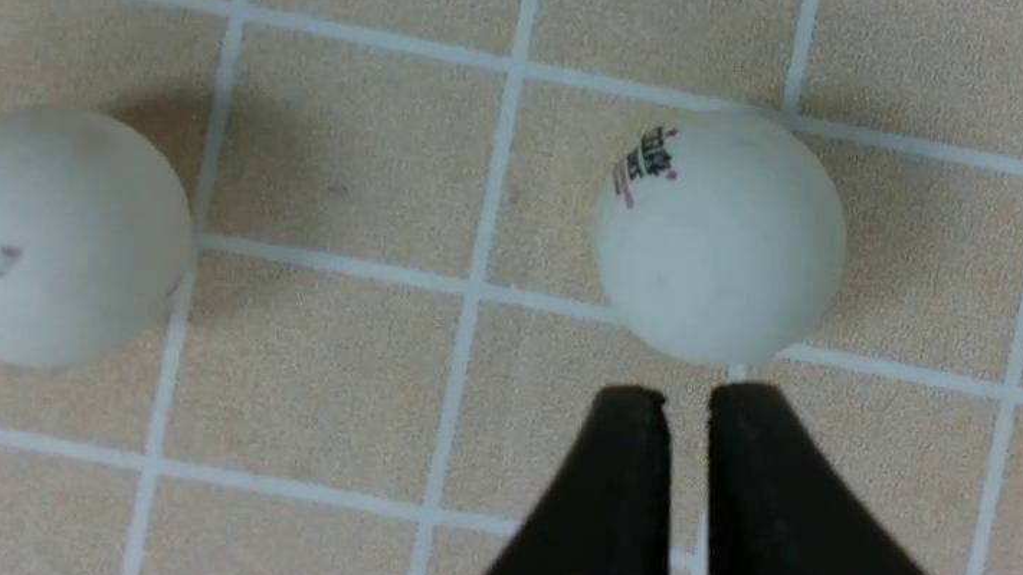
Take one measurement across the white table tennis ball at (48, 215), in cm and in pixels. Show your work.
Physical size ≈ 3.8 cm
Opposite edges: (48, 107), (48, 367)
Size in pixels = 367 - 107 = 260 px
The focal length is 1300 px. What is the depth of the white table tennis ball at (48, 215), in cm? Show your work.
Depth = focal length * physical size / size in pixels = 1300 * 3.8 / 260 = 19.0 cm
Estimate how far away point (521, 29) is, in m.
0.224
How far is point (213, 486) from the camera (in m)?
0.224
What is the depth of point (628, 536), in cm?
8.8
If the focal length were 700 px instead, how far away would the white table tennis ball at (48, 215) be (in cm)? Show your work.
Depth = focal length * physical size / size in pixels = 700 * 3.8 / 260 = 10.2 cm
